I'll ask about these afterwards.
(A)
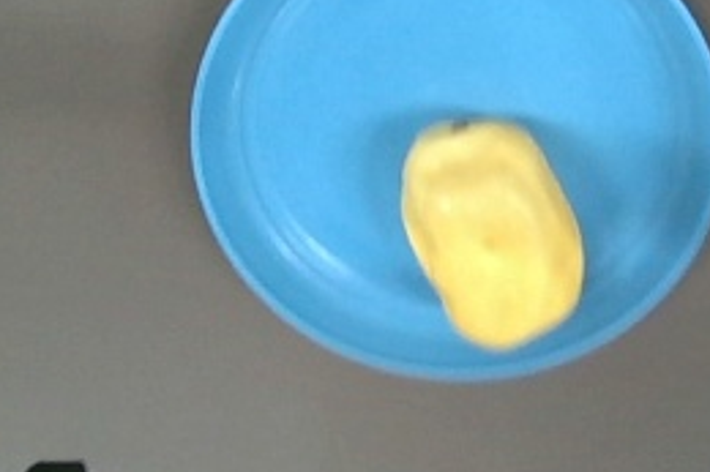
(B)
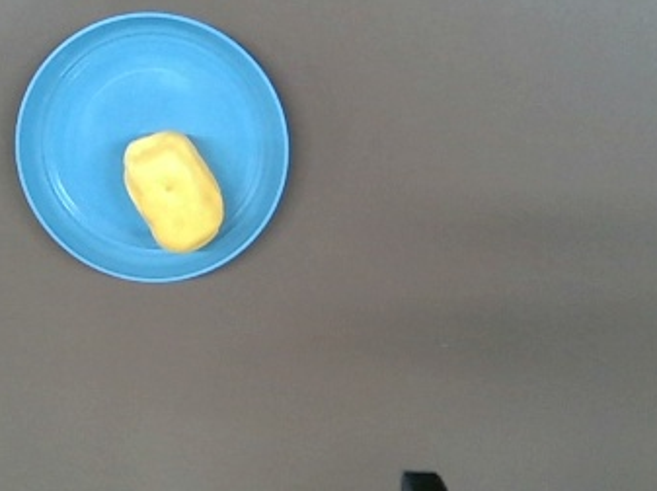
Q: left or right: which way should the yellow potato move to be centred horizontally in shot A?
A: Left
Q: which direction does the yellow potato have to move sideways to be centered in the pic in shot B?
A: Right
